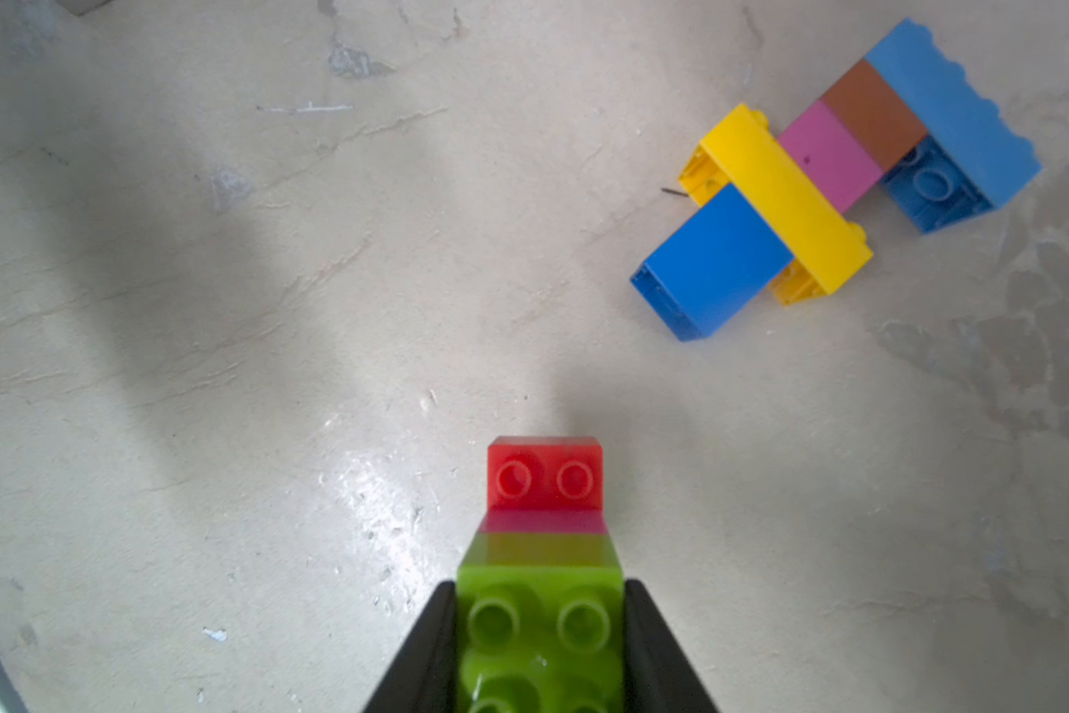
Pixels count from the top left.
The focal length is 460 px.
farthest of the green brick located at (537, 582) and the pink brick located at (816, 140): the pink brick
